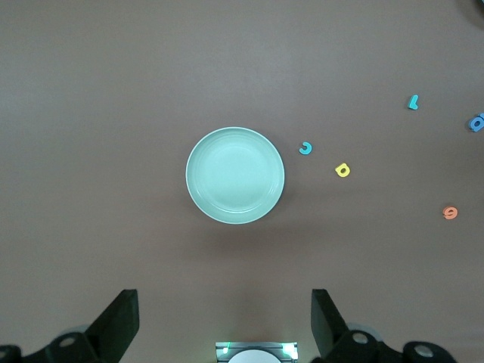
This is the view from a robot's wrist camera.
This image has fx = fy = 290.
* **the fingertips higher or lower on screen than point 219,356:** higher
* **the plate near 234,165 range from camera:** 60.0 cm
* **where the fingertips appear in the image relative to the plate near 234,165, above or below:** below
